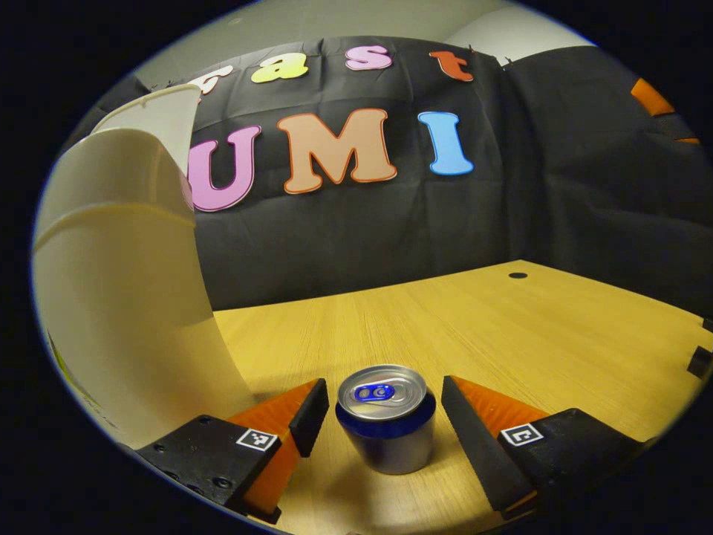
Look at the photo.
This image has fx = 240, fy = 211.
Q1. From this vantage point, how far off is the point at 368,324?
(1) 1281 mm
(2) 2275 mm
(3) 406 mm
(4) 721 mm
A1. (3) 406 mm

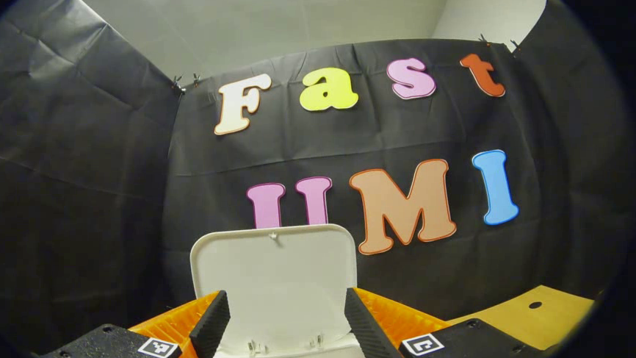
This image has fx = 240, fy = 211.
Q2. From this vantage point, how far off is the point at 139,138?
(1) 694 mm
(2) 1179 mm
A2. (1) 694 mm

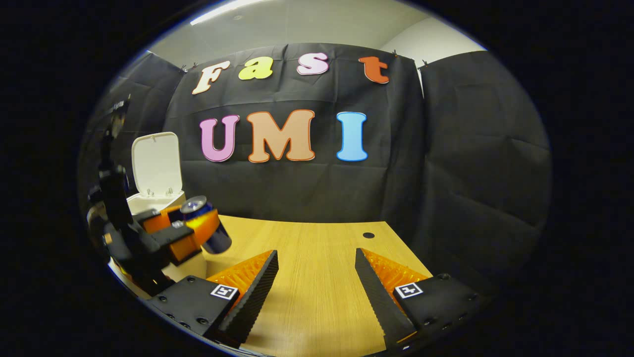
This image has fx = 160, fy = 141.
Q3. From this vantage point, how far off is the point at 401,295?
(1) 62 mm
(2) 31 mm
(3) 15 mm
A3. (1) 62 mm

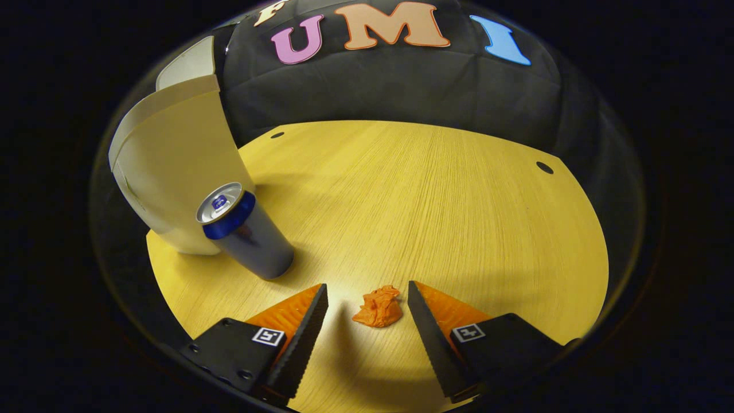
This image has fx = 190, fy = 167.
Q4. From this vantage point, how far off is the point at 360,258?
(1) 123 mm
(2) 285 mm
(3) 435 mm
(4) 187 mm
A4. (4) 187 mm

